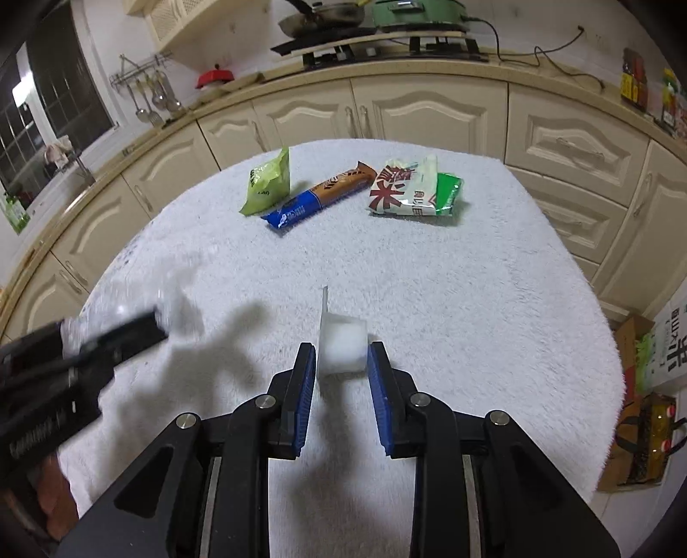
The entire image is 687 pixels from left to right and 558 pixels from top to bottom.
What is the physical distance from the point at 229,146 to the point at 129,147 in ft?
2.151

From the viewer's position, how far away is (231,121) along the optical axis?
0.797 m

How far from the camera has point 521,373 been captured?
97mm

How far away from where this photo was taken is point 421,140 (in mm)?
575

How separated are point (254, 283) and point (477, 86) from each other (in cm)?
58.6

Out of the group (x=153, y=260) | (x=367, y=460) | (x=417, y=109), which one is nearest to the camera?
(x=367, y=460)

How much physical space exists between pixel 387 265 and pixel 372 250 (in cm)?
1.7

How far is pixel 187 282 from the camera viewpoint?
0.196 meters

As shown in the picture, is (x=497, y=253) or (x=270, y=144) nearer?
(x=497, y=253)

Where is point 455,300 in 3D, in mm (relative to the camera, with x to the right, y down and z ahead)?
(63, 10, 132)

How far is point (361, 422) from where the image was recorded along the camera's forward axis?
11.1 centimetres

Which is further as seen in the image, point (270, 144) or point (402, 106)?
point (270, 144)

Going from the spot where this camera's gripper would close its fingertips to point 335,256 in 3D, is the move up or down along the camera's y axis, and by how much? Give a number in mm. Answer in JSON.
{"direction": "up", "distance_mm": 53}

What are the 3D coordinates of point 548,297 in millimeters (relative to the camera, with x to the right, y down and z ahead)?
(118, 9, 113)

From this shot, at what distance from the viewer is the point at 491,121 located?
43.5cm

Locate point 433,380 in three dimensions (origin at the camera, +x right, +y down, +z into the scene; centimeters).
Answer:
(4.4, 4.5, 11.0)

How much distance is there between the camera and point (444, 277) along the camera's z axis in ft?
0.470

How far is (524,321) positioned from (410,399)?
0.083 metres

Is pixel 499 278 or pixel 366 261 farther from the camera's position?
pixel 366 261

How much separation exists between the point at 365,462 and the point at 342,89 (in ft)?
2.411

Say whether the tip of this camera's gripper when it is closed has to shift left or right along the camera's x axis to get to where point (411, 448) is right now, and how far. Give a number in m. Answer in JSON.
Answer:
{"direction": "right", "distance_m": 0.021}

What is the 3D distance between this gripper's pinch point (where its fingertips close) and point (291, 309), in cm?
4.3

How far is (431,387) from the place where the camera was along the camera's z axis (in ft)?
0.355

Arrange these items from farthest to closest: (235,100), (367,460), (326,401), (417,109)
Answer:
(235,100) > (417,109) > (326,401) > (367,460)

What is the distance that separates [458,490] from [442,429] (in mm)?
21

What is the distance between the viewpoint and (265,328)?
151 mm

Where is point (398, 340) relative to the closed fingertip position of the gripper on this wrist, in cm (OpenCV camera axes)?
(2.9, -0.8, -0.2)
